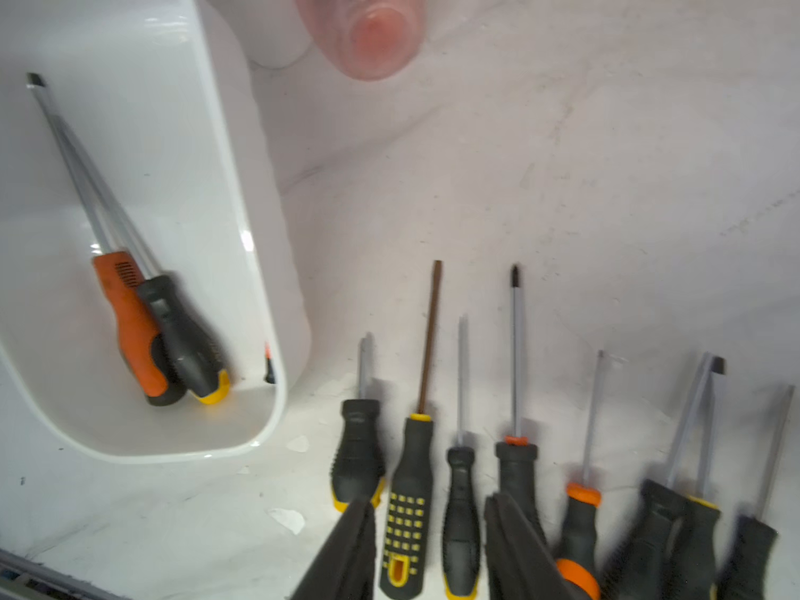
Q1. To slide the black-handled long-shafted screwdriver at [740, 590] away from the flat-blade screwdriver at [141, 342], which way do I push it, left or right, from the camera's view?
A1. right

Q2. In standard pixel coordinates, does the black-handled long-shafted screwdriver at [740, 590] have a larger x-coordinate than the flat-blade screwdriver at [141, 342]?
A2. yes

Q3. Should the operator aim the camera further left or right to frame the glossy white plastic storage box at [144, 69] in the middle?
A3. left

